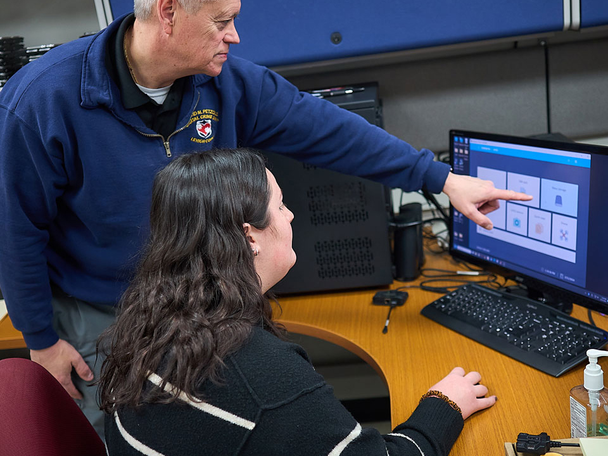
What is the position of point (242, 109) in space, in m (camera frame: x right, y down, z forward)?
(-0.14, -0.26, 1.35)

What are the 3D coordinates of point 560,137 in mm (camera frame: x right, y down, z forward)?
(678, -238, 1599)

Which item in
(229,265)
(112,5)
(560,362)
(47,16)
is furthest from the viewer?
(47,16)

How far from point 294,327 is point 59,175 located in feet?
2.09

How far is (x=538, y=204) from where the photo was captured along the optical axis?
125 centimetres

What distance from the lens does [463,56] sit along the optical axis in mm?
1766

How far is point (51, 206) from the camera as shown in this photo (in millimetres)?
1193

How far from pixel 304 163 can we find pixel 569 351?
2.41 ft

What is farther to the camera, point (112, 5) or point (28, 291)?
point (112, 5)

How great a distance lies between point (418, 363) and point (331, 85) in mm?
956

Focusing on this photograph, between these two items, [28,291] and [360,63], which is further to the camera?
[360,63]

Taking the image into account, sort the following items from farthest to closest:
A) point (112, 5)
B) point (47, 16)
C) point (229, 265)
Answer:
point (47, 16) > point (112, 5) > point (229, 265)

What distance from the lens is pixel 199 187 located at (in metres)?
0.88

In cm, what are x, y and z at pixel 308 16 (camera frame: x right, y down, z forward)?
(1, -54, 154)

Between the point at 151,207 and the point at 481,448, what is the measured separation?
2.06ft

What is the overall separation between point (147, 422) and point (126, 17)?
82 centimetres

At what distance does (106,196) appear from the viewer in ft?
3.95

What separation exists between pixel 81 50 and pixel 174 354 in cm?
69

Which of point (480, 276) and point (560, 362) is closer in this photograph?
point (560, 362)

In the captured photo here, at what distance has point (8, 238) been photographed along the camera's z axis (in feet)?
3.88

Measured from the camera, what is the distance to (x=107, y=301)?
131 centimetres

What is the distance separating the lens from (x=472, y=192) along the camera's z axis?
1311mm

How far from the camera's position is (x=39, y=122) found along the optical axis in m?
1.12
